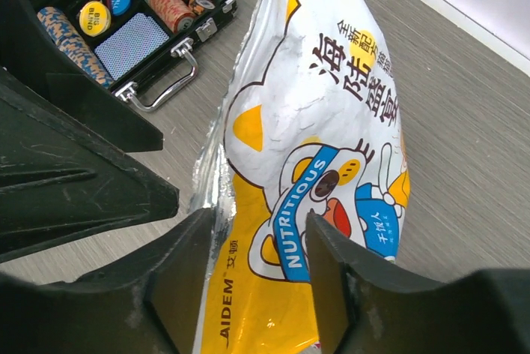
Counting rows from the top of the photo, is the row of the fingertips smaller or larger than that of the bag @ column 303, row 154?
Larger.
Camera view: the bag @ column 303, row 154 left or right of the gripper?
Right.
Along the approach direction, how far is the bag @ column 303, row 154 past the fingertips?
Around 5.7 cm.
